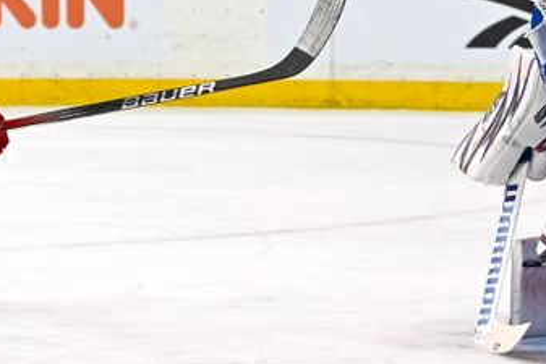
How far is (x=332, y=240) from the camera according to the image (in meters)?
11.4

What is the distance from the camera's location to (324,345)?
334 inches

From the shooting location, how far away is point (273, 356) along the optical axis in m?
8.24

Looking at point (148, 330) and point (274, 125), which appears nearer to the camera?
point (148, 330)

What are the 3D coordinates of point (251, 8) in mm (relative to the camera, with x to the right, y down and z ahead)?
(-89, -730, 18709)

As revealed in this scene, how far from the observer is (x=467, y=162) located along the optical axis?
27.9 feet

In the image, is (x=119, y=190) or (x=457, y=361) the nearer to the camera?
(x=457, y=361)

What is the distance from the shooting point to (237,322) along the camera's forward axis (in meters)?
8.97

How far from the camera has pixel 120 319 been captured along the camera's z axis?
9.06 metres

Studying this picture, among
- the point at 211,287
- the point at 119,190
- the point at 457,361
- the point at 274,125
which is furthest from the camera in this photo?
the point at 274,125

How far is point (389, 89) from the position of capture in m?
18.5

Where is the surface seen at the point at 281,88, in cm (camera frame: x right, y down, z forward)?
(3, -40, 1881)

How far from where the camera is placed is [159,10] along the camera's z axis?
18846mm

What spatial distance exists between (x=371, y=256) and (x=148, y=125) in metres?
6.50

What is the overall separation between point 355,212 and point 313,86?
6269 mm

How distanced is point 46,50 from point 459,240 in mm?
7633

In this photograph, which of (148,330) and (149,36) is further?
(149,36)

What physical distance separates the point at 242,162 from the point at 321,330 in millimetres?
6023

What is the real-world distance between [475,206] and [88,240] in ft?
5.70

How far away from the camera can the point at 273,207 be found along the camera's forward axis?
12613 millimetres

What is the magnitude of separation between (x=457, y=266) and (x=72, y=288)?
3.63 ft

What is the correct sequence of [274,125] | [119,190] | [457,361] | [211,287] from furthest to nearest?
1. [274,125]
2. [119,190]
3. [211,287]
4. [457,361]

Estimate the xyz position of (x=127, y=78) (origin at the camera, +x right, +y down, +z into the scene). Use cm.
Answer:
(-62, -44, 1885)
